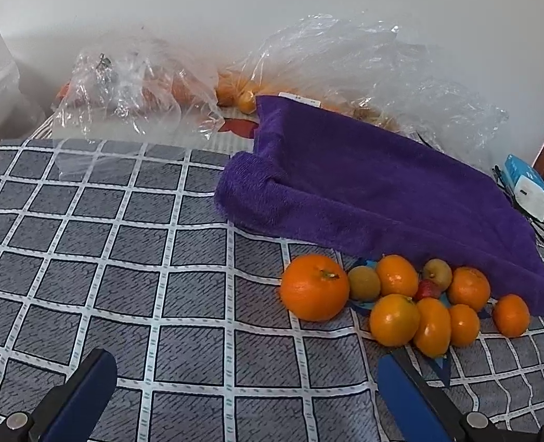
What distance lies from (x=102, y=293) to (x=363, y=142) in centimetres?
34.0

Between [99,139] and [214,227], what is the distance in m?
0.156

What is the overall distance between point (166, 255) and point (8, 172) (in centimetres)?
18.4

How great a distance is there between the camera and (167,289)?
18.5cm

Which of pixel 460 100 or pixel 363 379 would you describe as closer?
pixel 363 379

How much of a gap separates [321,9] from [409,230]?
37.7 cm

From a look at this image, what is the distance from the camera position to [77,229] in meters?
0.201

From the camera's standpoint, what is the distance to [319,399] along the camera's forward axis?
0.502 ft

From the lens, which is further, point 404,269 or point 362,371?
point 404,269

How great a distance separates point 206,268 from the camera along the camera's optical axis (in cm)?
19.8

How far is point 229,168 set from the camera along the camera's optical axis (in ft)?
0.763

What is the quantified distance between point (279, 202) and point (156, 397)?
150 millimetres

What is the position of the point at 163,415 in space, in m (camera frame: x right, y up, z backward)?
(-0.052, -0.093, -0.127)

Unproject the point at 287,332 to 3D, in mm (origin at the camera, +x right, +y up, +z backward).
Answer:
(10, -66, -183)

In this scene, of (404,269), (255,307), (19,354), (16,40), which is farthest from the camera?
(16,40)

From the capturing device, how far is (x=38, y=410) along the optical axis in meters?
0.056

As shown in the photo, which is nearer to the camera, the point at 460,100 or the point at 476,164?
the point at 460,100

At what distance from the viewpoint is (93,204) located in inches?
8.79

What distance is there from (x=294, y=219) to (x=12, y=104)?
1.486 feet

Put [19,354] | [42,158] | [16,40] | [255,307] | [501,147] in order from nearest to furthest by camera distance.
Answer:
[19,354], [255,307], [42,158], [16,40], [501,147]

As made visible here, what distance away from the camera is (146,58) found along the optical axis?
0.322 metres

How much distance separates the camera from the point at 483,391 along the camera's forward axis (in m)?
0.171

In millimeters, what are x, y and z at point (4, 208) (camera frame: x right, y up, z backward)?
(-218, 19, -196)
